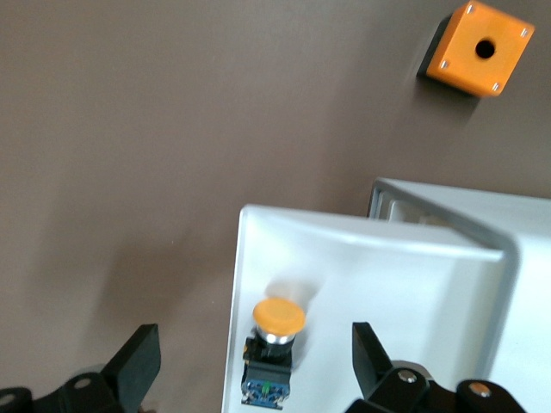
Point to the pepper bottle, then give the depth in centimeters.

no pepper bottle in view

Could you estimate how far the spot at (469, 289) is from the camera (centimeters)? Number only.

22.6

Can you see a button?

yes

Can you tell how far the spot at (158, 301) is from the camera (centimeters)? Number only.

49.9

